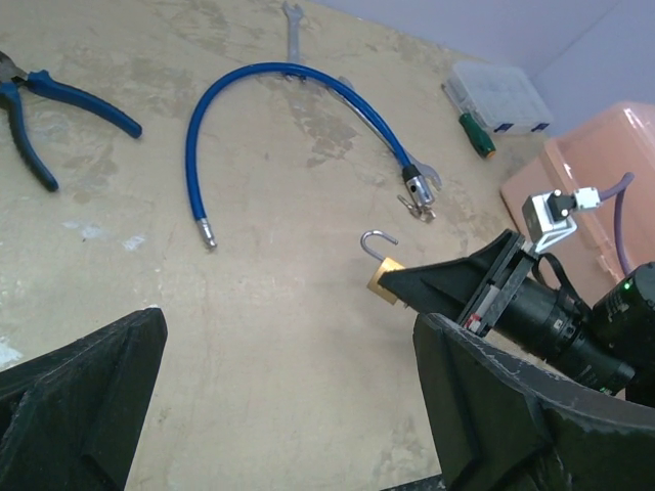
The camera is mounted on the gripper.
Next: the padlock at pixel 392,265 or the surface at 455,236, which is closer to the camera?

The padlock at pixel 392,265

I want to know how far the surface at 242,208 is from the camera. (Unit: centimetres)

47.2cm

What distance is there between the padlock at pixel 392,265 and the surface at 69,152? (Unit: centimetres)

32.6cm

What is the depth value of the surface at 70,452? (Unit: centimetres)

8.8cm

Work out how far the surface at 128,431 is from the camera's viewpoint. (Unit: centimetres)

11.6cm

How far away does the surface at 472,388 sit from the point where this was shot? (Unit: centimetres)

10.0cm

